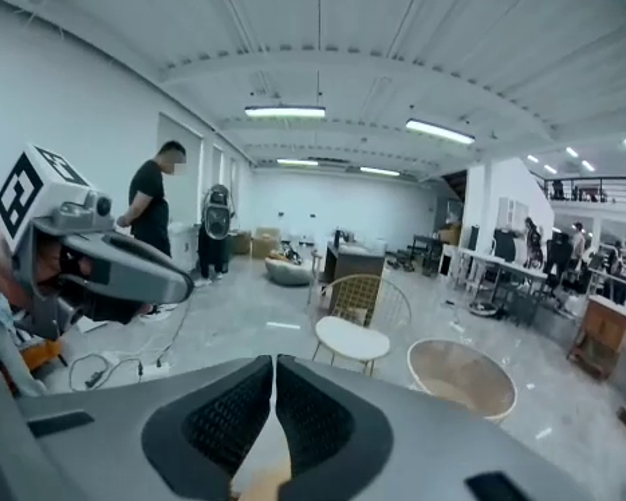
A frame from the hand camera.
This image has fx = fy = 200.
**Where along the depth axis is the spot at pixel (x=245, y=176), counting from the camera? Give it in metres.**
Around 5.203 metres

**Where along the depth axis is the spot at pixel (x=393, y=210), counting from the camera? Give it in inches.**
Around 223.2 inches

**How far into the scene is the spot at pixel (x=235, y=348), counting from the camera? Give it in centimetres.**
Around 142.3 centimetres

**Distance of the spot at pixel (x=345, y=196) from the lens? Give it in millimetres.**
Around 5531 millimetres

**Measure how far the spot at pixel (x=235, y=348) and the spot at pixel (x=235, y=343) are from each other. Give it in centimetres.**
Around 7.6 centimetres

